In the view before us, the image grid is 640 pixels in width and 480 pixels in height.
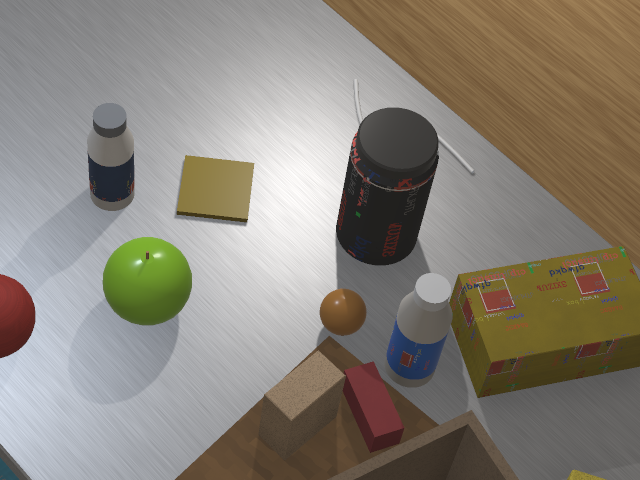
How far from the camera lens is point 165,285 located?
1.236 meters

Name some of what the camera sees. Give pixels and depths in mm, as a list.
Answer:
- jar (387,185): 1239 mm
- bottle (111,158): 1287 mm

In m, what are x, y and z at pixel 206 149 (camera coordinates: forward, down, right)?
(1.407, -0.090, -0.113)

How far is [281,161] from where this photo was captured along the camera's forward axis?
1.408 meters

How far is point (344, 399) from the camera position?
1261 millimetres

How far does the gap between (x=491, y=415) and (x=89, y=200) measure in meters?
0.432

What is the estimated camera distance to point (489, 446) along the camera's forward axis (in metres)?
1.114

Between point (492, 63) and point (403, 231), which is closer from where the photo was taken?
point (403, 231)

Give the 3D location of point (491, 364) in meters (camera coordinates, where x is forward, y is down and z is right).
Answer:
(1.226, 0.108, 0.148)

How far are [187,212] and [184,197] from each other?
18 mm

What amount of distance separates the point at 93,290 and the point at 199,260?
10.3cm

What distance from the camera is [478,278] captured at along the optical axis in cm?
127.2

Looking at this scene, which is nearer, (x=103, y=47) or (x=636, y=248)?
(x=103, y=47)

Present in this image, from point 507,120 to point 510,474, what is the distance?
0.611 m

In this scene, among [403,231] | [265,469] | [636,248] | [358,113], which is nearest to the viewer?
[265,469]

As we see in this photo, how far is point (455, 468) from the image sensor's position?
1180mm

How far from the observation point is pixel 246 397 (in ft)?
4.116

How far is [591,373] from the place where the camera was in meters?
1.297
